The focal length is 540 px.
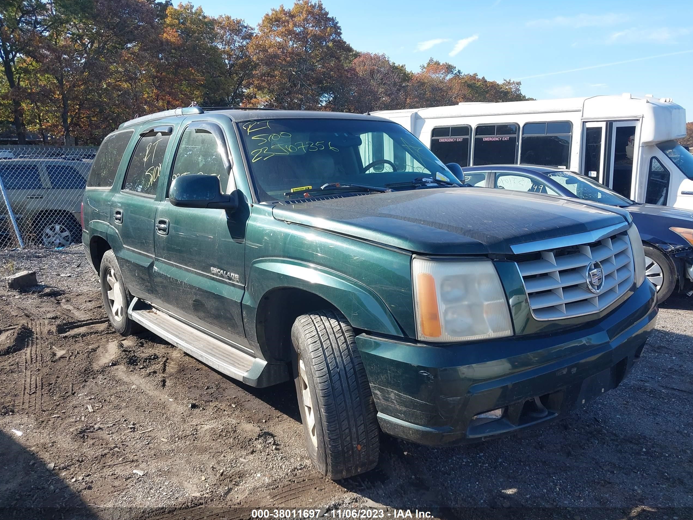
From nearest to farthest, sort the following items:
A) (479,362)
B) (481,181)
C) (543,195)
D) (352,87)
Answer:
(479,362), (543,195), (481,181), (352,87)

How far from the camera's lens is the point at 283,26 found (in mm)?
32939

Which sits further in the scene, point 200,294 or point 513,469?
point 200,294

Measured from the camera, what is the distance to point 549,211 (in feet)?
9.49

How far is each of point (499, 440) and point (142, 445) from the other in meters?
2.24

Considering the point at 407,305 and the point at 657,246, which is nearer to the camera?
the point at 407,305

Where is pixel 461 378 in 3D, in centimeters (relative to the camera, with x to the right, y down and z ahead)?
(48, 50, 227)

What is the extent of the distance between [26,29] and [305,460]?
26.3m

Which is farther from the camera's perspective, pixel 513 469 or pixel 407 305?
pixel 513 469

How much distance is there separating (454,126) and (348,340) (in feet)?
35.4

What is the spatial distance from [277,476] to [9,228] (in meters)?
9.15

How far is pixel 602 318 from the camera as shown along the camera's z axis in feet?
9.01

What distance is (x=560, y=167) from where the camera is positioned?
35.0ft

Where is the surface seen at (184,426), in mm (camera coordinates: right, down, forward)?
(-1087, 1115, 3648)

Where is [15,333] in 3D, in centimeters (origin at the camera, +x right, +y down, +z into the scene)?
(-333, 73, 547)

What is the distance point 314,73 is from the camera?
32.0m

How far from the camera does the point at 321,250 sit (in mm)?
2707

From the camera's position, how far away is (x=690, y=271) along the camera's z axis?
6185mm

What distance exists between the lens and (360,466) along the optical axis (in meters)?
2.75

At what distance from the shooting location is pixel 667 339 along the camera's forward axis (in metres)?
5.23

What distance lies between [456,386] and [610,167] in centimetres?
997

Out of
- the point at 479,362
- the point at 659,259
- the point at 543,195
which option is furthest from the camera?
the point at 659,259

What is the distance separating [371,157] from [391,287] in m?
1.87
